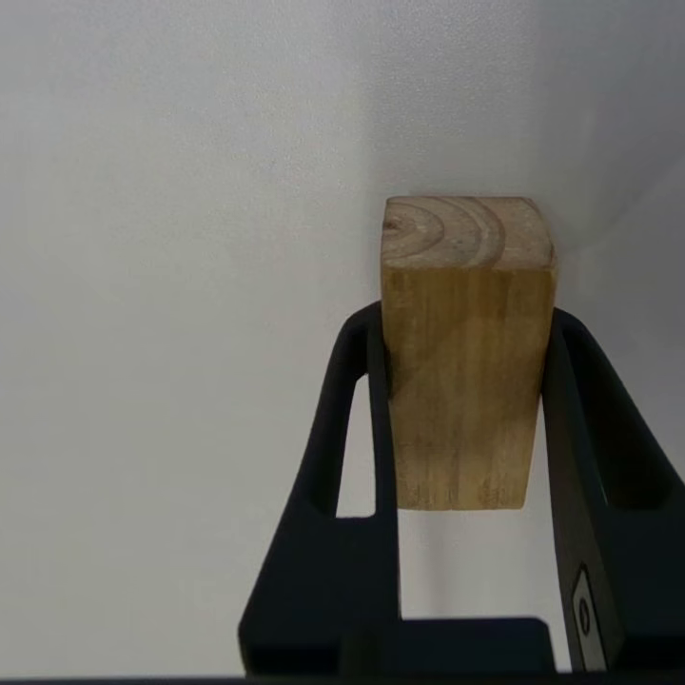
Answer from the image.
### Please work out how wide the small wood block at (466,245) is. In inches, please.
1.1 in

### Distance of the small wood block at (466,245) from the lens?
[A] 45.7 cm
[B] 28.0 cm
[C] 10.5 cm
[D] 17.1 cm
C

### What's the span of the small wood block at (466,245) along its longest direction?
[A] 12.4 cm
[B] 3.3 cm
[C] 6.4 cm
C

